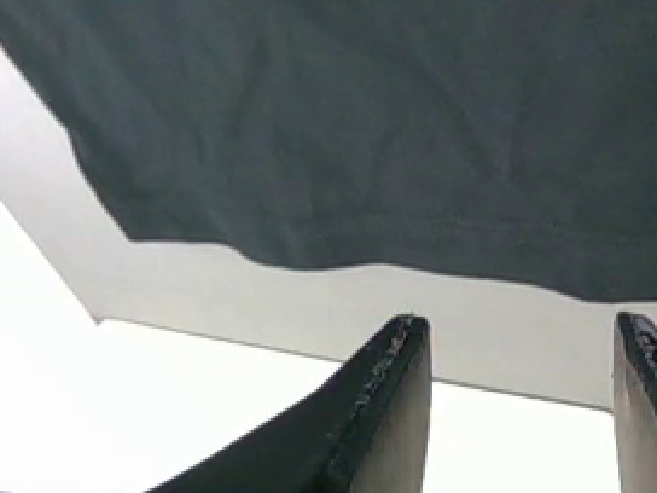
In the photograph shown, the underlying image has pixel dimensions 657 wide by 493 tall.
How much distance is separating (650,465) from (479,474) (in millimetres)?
233

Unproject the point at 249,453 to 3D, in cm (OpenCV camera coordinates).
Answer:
(-0.7, 2.0, 9.6)

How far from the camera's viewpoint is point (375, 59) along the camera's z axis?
0.263 m

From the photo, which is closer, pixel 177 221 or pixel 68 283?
pixel 177 221

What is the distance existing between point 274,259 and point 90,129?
0.096 metres

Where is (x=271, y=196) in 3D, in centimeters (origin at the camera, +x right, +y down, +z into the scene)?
(-1.8, -1.7, 33.7)

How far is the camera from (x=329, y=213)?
32.3 centimetres

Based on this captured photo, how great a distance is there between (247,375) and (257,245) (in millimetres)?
102

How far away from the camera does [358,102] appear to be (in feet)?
0.919

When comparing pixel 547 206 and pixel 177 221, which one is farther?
pixel 177 221

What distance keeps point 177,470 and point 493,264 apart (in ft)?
0.621

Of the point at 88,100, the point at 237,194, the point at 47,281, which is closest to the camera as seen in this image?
the point at 237,194

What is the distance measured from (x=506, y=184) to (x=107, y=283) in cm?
30.1

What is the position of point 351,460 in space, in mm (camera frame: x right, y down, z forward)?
(2, 20, 91)

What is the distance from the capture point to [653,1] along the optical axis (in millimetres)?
193

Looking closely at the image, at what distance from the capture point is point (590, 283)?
0.848 feet

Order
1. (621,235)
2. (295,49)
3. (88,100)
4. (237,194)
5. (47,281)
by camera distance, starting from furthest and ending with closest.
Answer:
(47,281) → (88,100) → (237,194) → (295,49) → (621,235)

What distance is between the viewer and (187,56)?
12.58 inches

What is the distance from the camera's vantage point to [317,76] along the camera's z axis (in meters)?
0.283

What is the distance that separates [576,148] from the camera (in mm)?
236

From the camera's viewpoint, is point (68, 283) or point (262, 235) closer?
point (262, 235)

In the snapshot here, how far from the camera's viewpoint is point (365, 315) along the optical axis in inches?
14.60

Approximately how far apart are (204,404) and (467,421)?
14.2 centimetres
